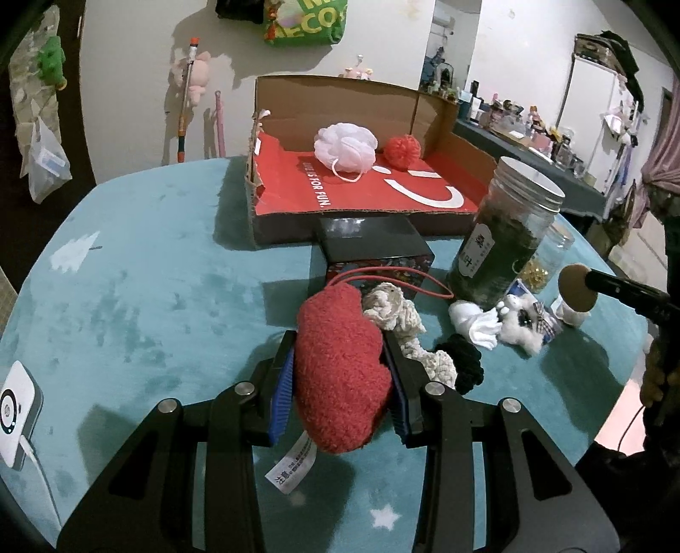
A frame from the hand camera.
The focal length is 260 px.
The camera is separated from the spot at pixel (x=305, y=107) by 36.6 centimetres.
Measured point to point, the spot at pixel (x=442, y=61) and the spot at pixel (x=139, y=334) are 460.5 centimetres apart.
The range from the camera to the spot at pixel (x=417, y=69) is 97.8 centimetres.
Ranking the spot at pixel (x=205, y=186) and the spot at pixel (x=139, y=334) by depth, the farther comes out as the spot at pixel (x=205, y=186).
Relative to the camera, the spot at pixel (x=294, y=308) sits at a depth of 19.0 centimetres.
